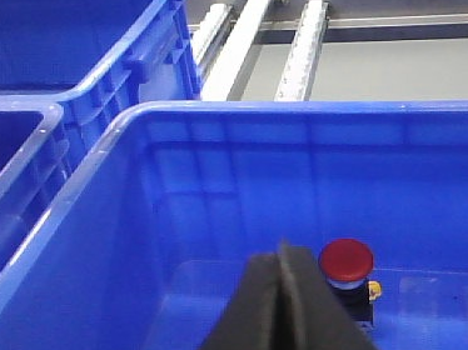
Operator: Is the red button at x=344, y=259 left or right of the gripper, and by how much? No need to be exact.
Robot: 5 cm right
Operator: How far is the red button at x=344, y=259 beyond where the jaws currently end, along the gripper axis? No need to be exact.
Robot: 28 cm
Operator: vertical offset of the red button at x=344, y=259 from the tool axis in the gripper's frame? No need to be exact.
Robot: 17 cm down
